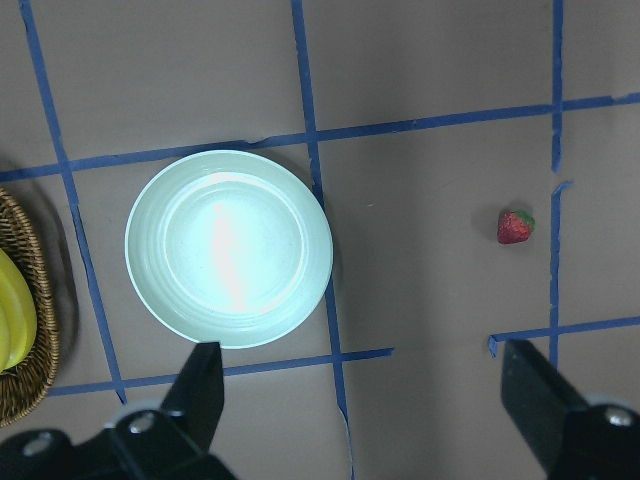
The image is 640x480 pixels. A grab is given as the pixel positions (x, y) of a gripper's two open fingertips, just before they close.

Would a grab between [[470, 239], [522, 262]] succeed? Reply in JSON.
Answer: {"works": false, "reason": "misses"}

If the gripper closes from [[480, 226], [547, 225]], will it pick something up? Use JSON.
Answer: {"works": true}

